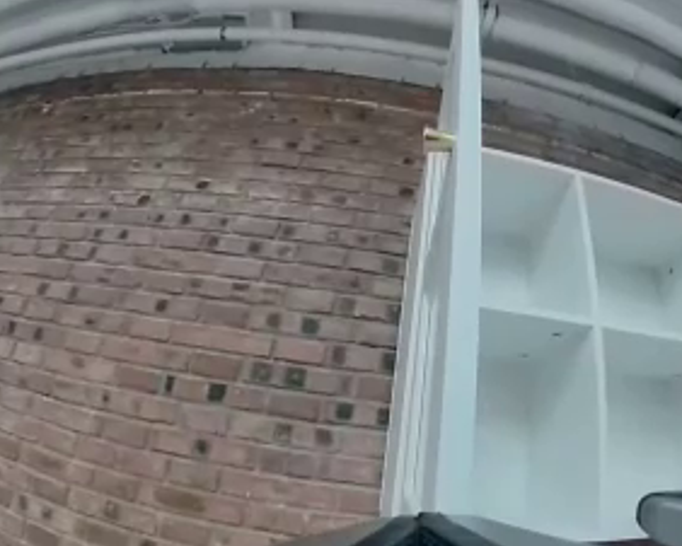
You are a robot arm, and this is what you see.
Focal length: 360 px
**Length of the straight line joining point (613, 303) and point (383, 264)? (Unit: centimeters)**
56.1

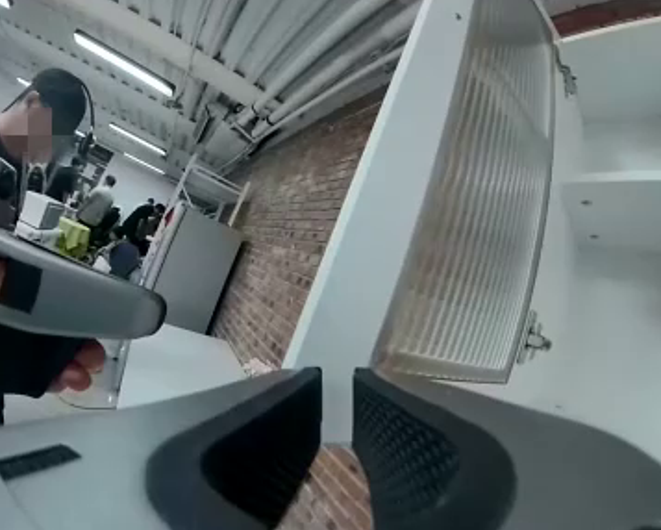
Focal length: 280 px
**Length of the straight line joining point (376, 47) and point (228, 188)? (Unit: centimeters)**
213.6

